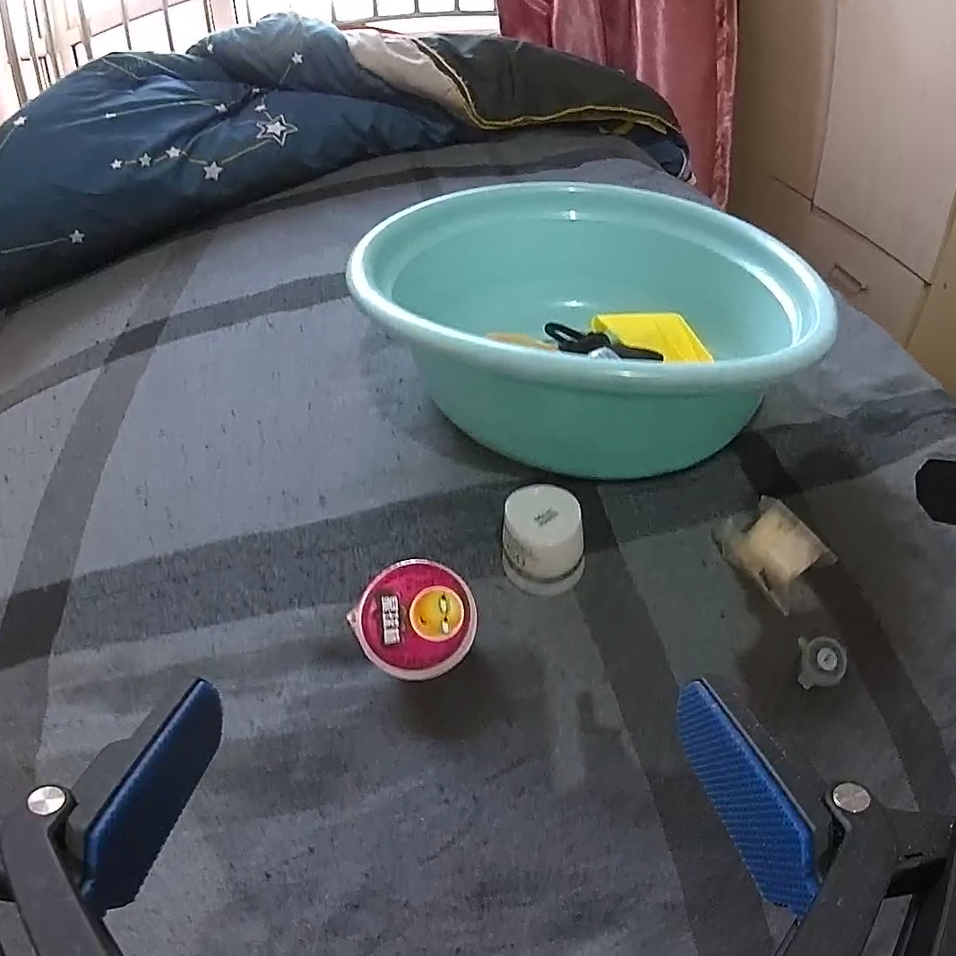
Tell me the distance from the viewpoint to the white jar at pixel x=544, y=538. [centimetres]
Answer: 21.6
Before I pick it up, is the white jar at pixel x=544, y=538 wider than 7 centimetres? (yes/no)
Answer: no
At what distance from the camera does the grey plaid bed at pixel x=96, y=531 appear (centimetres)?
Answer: 28.1
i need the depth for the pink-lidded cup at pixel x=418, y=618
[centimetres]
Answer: 20.7
